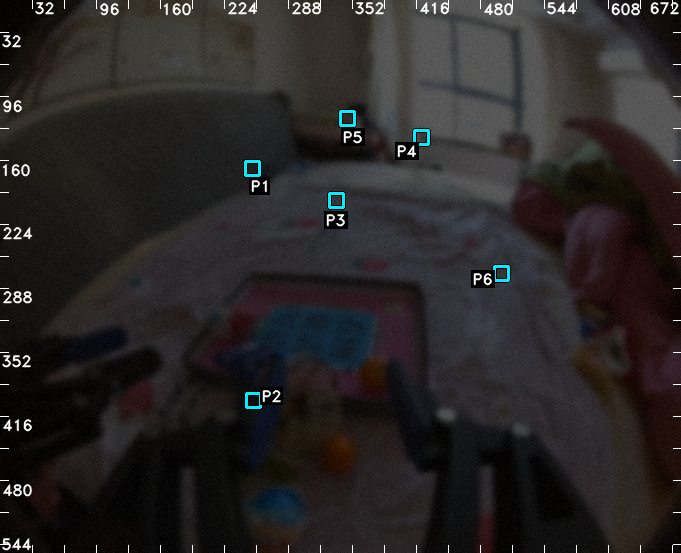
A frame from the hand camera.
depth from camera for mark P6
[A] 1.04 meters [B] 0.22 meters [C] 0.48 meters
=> C
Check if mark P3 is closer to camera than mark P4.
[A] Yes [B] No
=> A
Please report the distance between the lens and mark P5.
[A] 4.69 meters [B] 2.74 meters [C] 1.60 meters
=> C
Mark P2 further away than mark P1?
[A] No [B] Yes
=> A
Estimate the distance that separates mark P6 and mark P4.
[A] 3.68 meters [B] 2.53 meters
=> B
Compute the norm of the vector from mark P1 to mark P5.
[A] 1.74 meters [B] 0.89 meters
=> B
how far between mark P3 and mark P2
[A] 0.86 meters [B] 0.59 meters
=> A
